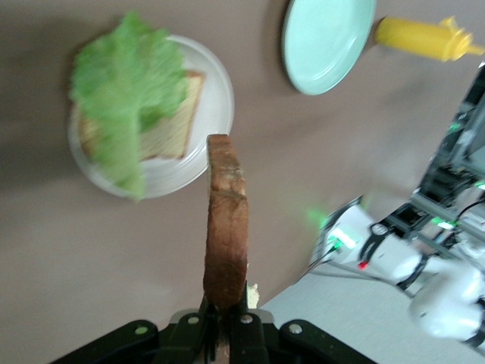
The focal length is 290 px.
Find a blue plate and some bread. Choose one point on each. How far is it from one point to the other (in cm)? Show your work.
Blue plate: pixel (326, 32), depth ≈ 46.2 cm
Bread: pixel (226, 244), depth ≈ 11.7 cm
Offset across the image ≈ 29.9 cm
Depth offset = 46.2 - 11.7 = 34.5 cm
Straight-line distance = √(offset across the image² + depth offset²) = √(29.9² + 34.5²) = 45.7 cm
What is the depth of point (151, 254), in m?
0.481
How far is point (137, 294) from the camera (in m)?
0.508
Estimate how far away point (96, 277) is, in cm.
43.1
